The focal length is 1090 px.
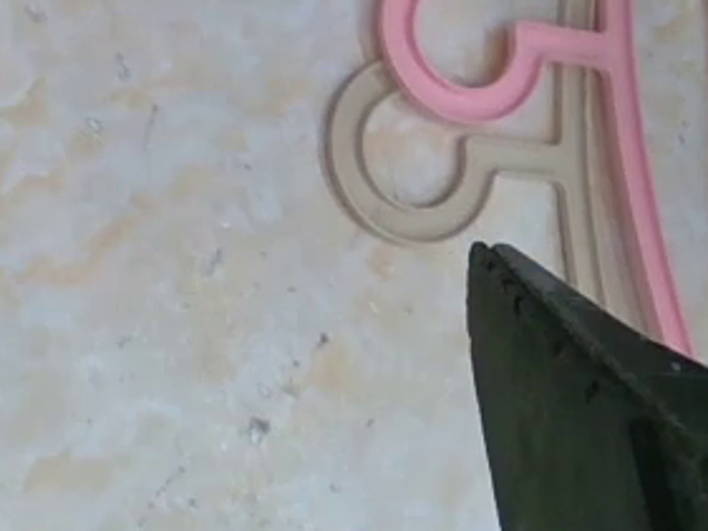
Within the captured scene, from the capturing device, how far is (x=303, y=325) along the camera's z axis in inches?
16.98

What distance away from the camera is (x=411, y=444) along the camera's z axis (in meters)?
0.449

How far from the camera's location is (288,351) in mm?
427

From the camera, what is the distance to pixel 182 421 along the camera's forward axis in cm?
40.4

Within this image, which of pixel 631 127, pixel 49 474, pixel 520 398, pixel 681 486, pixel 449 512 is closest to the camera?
pixel 681 486

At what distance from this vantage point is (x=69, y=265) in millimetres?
387

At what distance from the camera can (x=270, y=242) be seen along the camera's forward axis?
42.7cm

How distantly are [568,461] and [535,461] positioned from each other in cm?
1.2

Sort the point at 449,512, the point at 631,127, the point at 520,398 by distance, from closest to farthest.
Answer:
the point at 520,398 < the point at 449,512 < the point at 631,127

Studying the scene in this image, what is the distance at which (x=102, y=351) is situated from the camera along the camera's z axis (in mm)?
391

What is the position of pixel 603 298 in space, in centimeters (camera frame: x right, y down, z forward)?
(10.8, 1.3, 50.2)

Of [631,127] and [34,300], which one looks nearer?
[34,300]

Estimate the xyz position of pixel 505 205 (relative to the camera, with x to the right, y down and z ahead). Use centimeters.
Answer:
(6.4, -2.7, 48.2)

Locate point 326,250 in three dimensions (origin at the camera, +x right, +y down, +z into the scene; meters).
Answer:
(-0.012, -0.007, 0.438)

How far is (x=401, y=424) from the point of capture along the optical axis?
44.9 centimetres

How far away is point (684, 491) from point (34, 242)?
1.078ft

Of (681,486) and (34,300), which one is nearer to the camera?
(681,486)

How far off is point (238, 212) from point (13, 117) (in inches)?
3.68

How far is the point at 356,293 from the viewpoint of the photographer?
443mm

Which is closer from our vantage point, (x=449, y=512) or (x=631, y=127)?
(x=449, y=512)

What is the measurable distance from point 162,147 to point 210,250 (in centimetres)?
4.3

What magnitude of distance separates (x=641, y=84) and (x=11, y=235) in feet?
1.007

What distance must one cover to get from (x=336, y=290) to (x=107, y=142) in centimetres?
10.9
